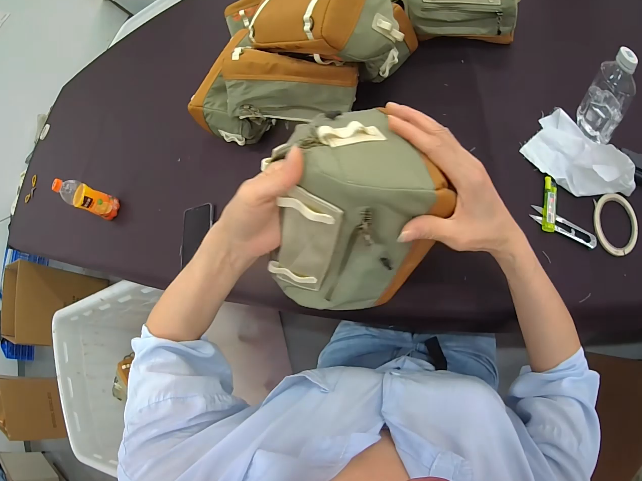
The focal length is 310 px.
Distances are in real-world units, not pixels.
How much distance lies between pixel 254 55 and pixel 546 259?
0.504 m

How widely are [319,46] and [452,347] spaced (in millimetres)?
539

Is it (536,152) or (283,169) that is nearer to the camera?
(283,169)

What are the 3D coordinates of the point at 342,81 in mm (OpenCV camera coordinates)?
(34, -227, 401)

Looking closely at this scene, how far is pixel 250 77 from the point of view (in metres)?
0.395

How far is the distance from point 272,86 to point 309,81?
0.181 ft

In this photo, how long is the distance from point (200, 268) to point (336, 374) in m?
0.181

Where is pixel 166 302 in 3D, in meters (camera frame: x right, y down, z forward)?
(-0.178, 0.074, 0.324)

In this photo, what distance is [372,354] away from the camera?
0.538 metres

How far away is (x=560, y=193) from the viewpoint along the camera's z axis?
348 mm

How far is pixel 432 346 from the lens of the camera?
20.35 inches

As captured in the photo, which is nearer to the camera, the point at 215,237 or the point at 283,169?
the point at 283,169

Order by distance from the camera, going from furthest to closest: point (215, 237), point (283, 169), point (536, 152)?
point (536, 152) → point (215, 237) → point (283, 169)

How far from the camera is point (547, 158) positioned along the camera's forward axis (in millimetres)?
367

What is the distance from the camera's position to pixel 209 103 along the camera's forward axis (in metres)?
0.493

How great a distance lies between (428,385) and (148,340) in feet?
1.029

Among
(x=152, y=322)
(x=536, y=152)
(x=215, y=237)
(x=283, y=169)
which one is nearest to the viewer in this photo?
(x=283, y=169)

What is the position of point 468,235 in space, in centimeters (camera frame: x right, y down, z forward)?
(12.5, -0.3, 24.1)

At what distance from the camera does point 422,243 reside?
0.291 m

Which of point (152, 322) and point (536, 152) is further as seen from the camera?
point (536, 152)

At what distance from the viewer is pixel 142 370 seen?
0.902 ft

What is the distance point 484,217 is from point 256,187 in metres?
0.195

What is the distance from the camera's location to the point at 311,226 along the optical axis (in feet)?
0.898
